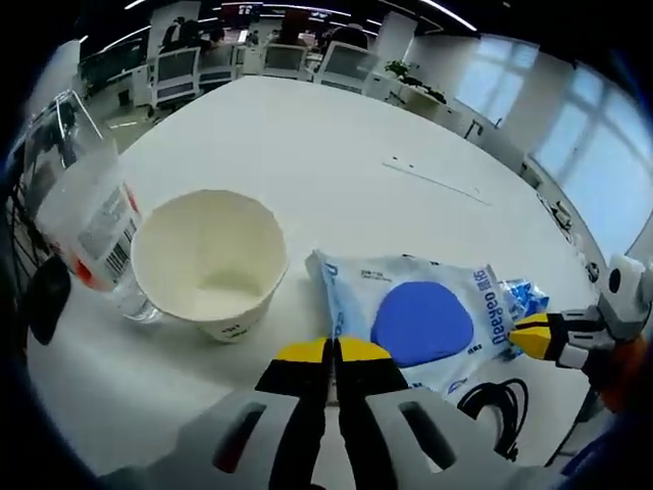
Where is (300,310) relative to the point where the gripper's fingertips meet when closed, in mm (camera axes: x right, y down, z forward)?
(-22, -1, 29)

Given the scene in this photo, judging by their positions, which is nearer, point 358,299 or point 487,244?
point 358,299

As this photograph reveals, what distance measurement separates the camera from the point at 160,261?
8.2 centimetres

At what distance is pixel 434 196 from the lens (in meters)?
0.318

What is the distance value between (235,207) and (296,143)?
250 millimetres

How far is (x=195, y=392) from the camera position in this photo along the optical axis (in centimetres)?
9.3

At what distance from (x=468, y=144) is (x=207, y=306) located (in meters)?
1.085

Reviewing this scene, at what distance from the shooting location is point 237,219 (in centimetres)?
10.2

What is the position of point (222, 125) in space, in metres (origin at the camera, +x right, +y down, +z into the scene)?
(-0.195, -0.210, 0.304)

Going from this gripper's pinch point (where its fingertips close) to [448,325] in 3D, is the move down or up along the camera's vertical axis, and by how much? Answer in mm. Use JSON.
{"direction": "down", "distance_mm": 19}

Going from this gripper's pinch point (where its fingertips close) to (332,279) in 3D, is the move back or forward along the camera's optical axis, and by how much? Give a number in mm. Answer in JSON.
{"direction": "forward", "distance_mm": 25}

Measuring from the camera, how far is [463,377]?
13.4 cm

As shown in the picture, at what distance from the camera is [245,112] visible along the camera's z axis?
1.163ft

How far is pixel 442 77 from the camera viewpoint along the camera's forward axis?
120.37 inches

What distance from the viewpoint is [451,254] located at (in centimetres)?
24.0

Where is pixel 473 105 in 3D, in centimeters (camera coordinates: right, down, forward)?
(237.9, -232.8, 249.9)

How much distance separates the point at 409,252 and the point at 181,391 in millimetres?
241

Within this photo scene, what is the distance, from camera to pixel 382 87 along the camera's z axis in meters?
2.389

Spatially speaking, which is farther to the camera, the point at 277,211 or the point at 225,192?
the point at 277,211

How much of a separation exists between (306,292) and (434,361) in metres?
0.117

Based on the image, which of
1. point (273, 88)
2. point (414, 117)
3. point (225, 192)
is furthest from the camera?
point (414, 117)

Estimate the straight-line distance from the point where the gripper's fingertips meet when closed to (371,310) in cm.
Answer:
4.1

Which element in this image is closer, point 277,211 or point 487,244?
point 277,211

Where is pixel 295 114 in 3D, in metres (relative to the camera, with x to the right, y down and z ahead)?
(-0.080, -0.271, 0.392)

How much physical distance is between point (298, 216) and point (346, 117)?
0.369 metres

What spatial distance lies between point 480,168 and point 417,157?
0.349 metres

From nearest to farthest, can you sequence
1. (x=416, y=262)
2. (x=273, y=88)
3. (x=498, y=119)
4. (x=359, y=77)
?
1. (x=416, y=262)
2. (x=273, y=88)
3. (x=359, y=77)
4. (x=498, y=119)
